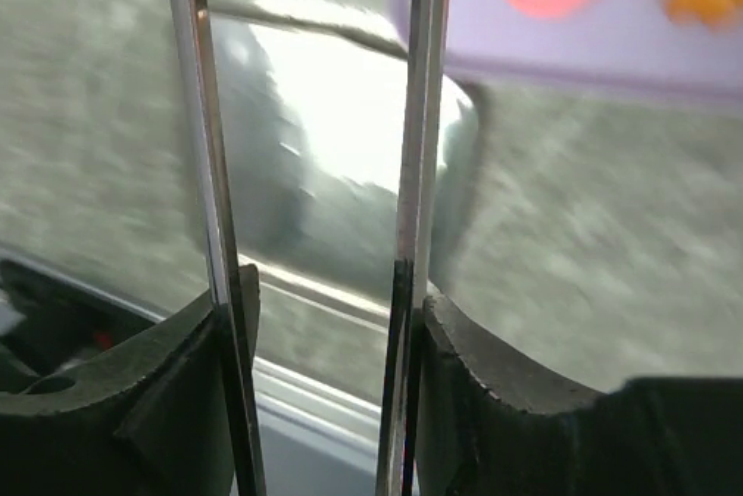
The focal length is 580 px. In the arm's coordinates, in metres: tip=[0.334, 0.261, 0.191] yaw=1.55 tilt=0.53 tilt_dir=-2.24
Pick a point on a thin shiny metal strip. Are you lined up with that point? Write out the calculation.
Thin shiny metal strip: pixel (387, 476)
Where the gripper would land: (487, 80)
Error right in the picture ≈ 0.032 m (measured parallel to the ground, though from here the point appears left of the landing spot)
Error up in the picture ≈ -0.014 m
Picture right, in the arm's axes = (cos(yaw), sin(yaw)) = (cos(1.55), sin(1.55)) = (0.021, 1.000)
Picture up, in the arm's axes = (-sin(yaw), cos(yaw)) = (-1.000, 0.021)
Move = error right × picture right + error up × picture up = 0.032 × (0.021, 1.000) + (-0.014) × (-1.000, 0.021) = (0.015, 0.032) m
Goal = tip + move = (0.334, 0.261) + (0.015, 0.032) = (0.349, 0.293) m
Length of the move = √(0.015² + 0.032²) = 0.035 m
Lined up (within 0.02 m)? 0.035 ≥ 0.02, so no
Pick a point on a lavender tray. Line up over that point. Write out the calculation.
Lavender tray: pixel (620, 46)
Where the gripper would land: (487, 80)
Error right in the picture ≈ 0.055 m
Error up in the picture ≈ 0.022 m
Picture right, in the arm's axes = (cos(yaw), sin(yaw)) = (cos(1.55), sin(1.55)) = (0.021, 1.000)
Picture up, in the arm's axes = (-sin(yaw), cos(yaw)) = (-1.000, 0.021)
Move = error right × picture right + error up × picture up = 0.055 × (0.021, 1.000) + 0.022 × (-1.000, 0.021) = (-0.021, 0.055) m
Goal = tip + move = (0.334, 0.261) + (-0.021, 0.055) = (0.313, 0.316) m
Length of the move = √((-0.021)² + 0.055²) = 0.059 m
Already lined up (within 0.02 m)? 0.059 ≥ 0.02, so no
